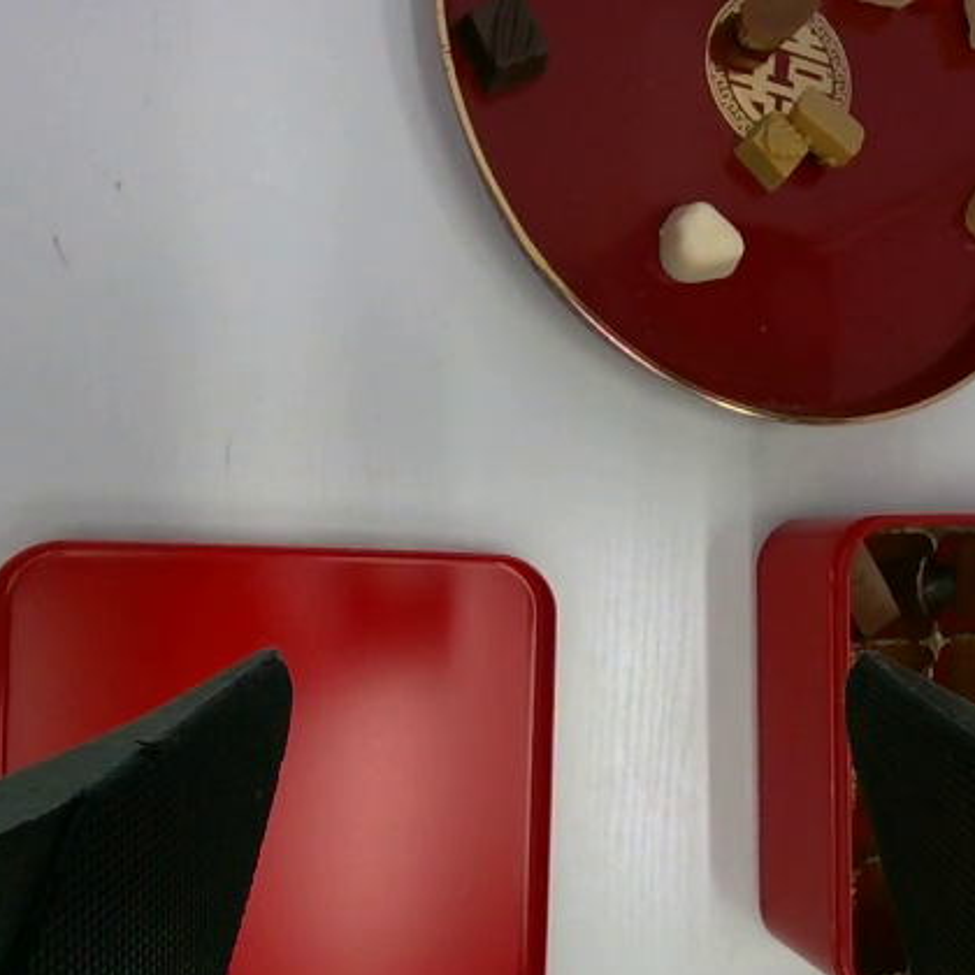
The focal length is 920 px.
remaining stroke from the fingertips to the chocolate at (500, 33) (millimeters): 270
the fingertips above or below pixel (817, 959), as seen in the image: above
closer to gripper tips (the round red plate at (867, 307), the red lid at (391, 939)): red lid
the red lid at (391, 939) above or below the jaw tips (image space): below
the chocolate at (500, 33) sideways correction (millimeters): left: 25
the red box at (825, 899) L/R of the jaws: right
